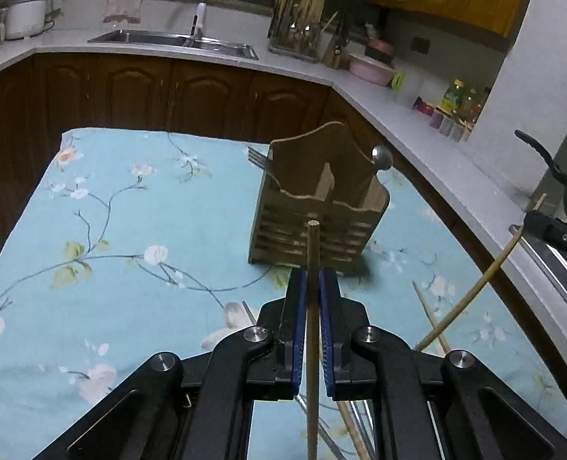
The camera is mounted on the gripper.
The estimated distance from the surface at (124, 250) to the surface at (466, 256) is 596 millimeters.
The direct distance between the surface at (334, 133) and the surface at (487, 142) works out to 792 millimeters.
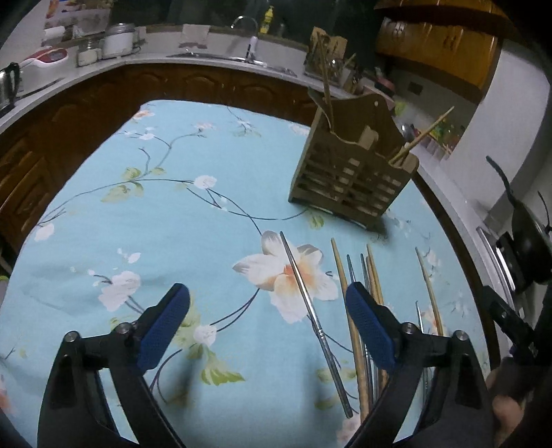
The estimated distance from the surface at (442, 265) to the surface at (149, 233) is 490 millimeters.
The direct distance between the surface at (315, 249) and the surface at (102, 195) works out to 283 millimeters.
